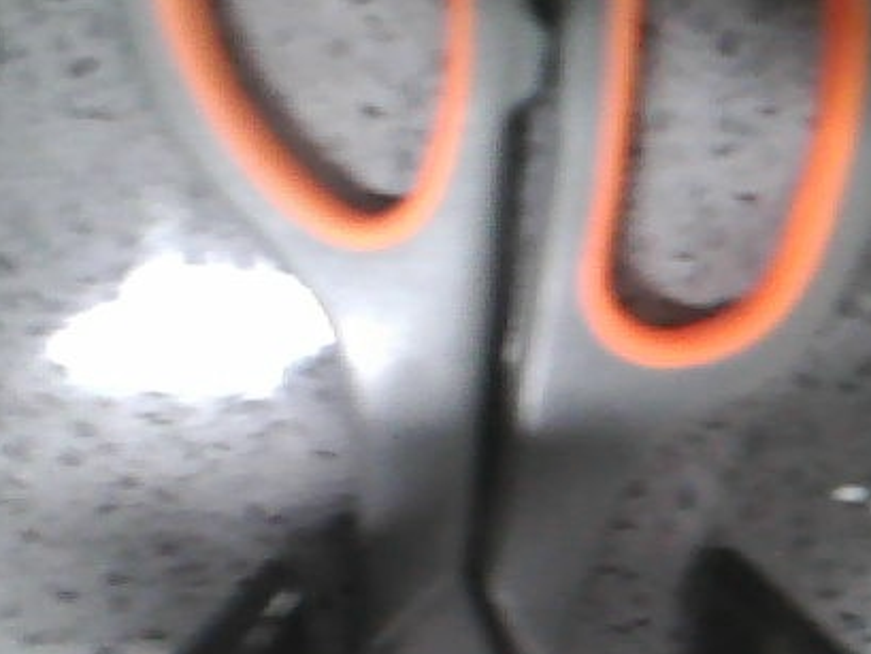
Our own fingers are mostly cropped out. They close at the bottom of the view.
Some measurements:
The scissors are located 26 mm from the end effector's fingertips.
